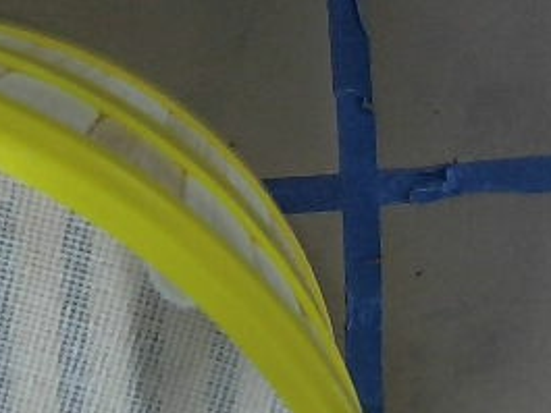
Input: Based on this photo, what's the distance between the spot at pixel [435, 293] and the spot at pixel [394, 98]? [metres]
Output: 0.05 meters
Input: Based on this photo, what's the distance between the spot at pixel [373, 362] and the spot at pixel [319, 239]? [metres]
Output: 0.04 meters
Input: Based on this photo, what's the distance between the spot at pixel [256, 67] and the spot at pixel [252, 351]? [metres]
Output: 0.13 meters
